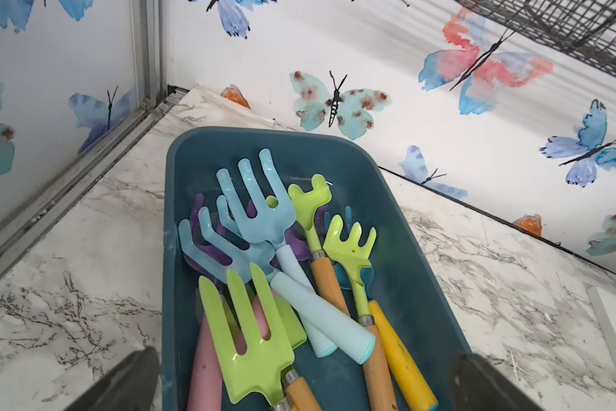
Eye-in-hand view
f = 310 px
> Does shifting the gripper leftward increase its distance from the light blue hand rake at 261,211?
Nope
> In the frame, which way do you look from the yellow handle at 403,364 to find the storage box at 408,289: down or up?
Up
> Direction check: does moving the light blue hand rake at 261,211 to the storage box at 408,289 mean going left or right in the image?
Right
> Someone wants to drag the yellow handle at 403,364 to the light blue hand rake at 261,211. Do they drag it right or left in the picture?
Left
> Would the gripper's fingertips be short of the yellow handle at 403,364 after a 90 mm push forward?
Yep
